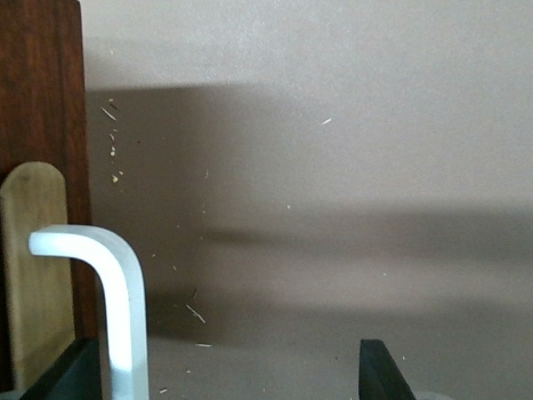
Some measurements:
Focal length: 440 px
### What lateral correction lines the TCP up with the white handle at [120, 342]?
Left 1.2 in

